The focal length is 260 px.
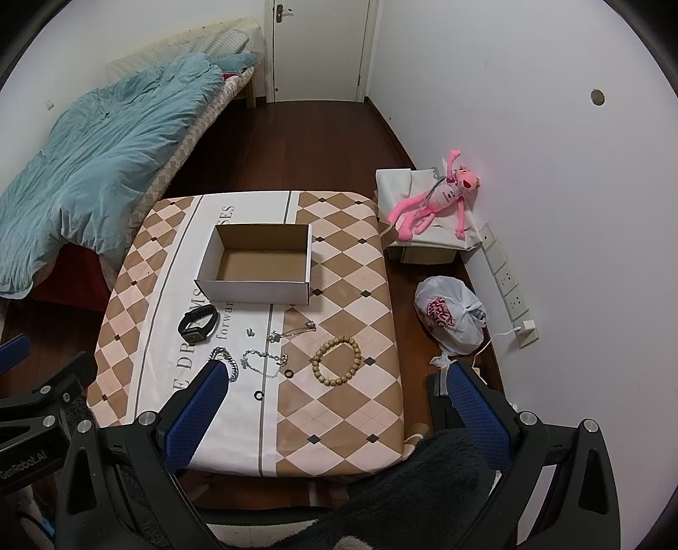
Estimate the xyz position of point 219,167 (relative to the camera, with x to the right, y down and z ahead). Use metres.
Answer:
(-0.719, -0.737, 1.362)

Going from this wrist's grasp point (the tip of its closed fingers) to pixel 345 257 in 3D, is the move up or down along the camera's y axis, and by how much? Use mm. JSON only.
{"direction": "up", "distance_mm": 94}

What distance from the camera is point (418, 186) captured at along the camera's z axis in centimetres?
102.7

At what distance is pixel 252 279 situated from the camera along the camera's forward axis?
0.45 metres

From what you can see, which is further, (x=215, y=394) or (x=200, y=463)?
(x=200, y=463)

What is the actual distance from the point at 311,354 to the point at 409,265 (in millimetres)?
761

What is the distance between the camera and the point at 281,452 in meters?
0.31

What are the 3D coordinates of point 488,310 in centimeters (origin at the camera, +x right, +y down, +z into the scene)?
(55.0, 8.2, 83.3)

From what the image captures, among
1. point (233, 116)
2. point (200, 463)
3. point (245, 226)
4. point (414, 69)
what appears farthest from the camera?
point (233, 116)

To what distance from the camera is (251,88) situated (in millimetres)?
1719

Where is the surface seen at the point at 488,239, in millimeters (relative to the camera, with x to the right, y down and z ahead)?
(539, -171, 810)

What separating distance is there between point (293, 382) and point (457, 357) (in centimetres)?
69.6

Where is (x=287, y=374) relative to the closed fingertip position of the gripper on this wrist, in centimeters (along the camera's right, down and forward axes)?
(-7.6, 9.5, 24.5)

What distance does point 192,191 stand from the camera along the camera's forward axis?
1.23 meters

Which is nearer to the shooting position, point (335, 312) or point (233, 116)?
point (335, 312)

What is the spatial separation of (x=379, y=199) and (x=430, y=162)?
1.361ft

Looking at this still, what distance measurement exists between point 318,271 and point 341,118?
75.63 inches

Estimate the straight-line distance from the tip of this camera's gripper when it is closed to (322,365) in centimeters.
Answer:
27.2

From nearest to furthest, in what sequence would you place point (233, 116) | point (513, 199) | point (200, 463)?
point (200, 463) < point (513, 199) < point (233, 116)

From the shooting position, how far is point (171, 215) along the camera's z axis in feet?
1.73

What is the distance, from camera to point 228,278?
451 mm

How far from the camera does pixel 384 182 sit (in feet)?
3.39

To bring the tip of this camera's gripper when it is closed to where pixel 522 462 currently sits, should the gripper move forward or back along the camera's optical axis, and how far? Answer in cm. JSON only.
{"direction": "back", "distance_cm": 8.5}

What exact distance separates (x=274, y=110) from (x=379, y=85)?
0.93m

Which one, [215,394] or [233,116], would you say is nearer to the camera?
[215,394]

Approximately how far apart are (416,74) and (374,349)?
1518 mm

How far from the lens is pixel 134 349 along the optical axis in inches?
14.08
